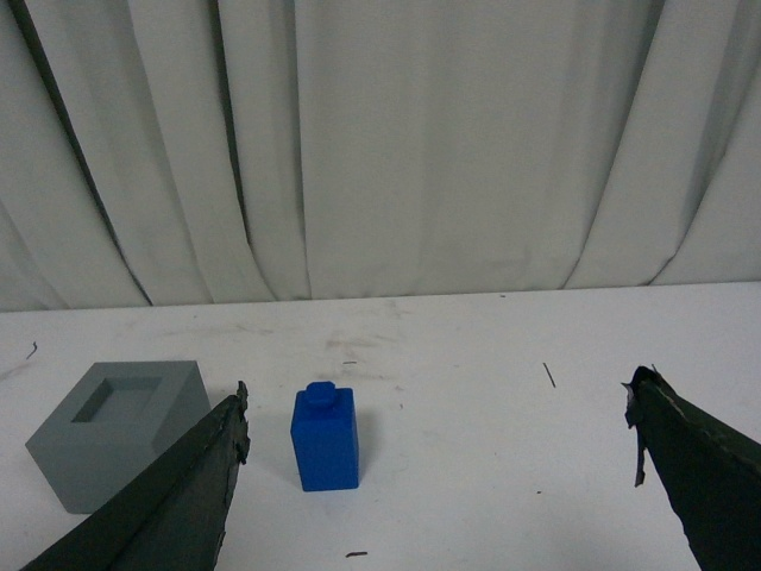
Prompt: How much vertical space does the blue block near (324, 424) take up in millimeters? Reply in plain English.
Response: It stands 88mm high.

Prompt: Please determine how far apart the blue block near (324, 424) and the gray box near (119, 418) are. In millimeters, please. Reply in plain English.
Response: Close to 162mm.

